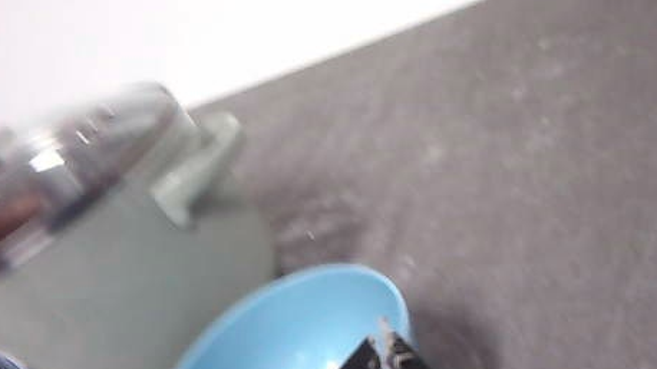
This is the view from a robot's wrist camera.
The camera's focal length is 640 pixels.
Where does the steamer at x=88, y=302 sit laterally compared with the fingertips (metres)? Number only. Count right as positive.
-0.135
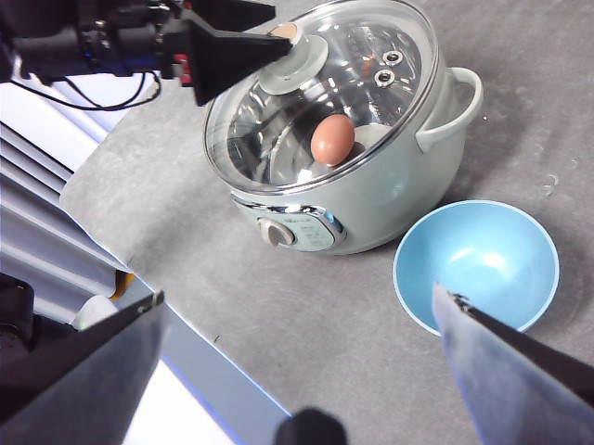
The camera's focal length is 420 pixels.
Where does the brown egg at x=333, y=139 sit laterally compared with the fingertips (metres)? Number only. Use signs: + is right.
+0.031
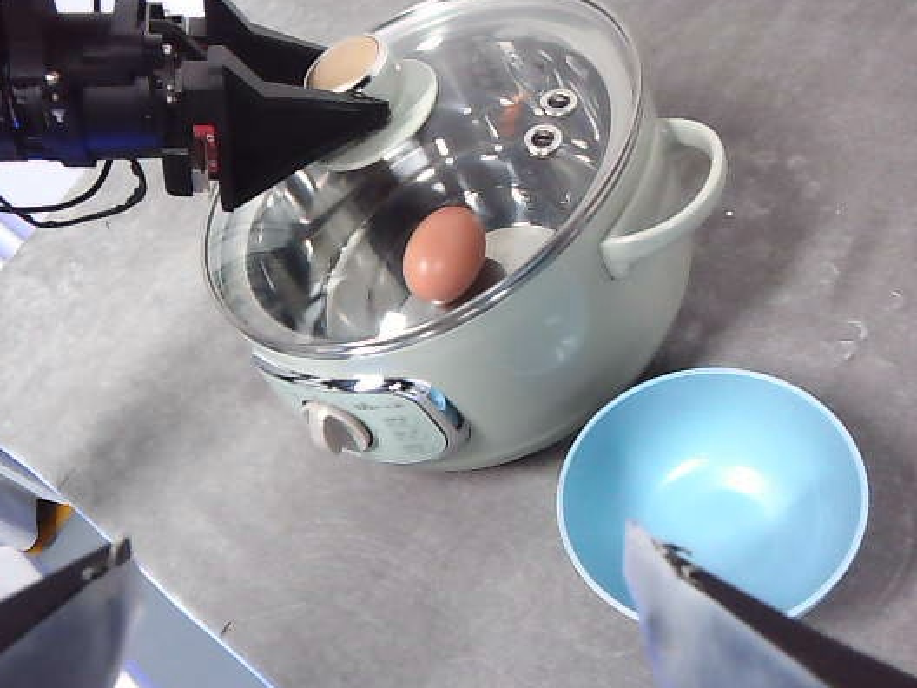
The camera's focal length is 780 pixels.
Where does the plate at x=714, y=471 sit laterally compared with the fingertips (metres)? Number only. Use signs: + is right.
+0.153
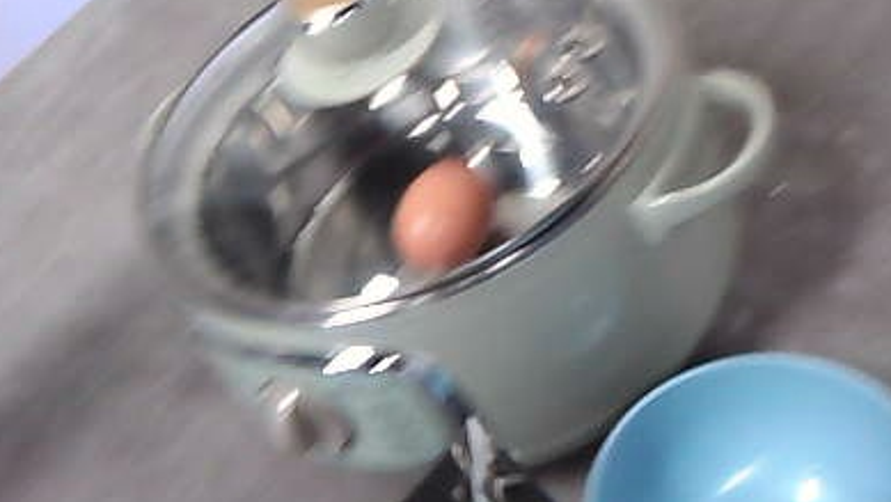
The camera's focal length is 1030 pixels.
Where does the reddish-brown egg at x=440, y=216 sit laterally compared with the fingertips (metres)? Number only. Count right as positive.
-0.016
